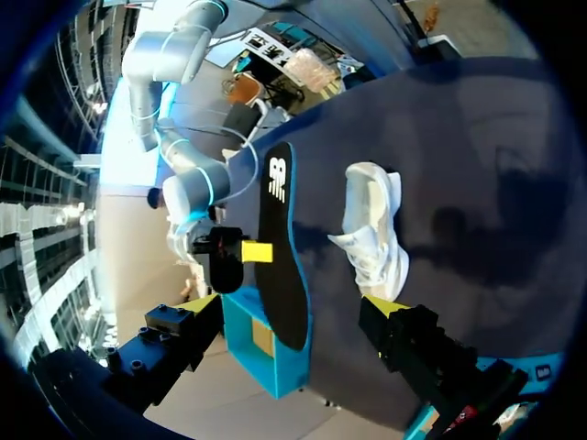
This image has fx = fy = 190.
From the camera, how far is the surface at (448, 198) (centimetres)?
27.1
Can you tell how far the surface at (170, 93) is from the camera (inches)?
47.5
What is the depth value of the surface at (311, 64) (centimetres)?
130.1
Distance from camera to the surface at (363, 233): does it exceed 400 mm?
no
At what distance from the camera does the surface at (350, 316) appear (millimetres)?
431
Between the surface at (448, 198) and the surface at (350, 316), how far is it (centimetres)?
35.2
